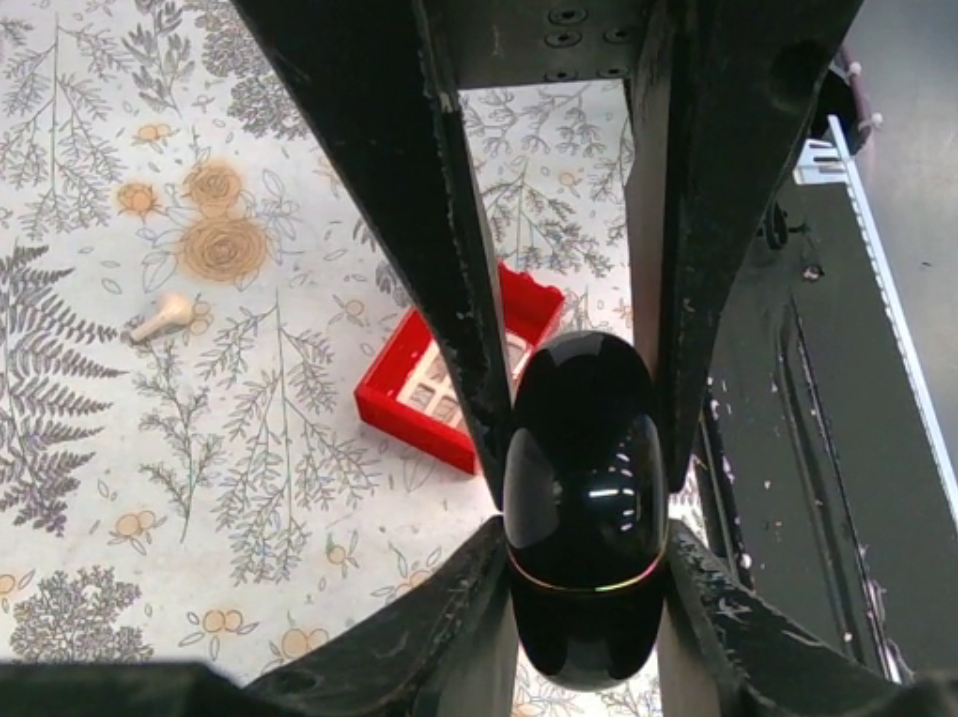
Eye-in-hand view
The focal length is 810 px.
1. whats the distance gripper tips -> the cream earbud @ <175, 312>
approx. 329 millimetres
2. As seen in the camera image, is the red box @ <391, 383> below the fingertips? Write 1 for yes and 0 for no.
0
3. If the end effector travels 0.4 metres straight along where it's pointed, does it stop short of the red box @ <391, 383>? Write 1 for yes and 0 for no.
0
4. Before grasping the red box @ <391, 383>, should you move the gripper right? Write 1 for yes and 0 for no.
0
